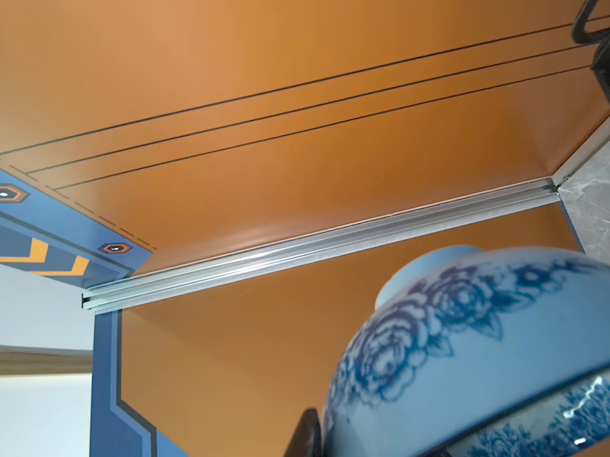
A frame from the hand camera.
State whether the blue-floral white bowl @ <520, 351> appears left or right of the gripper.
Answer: right
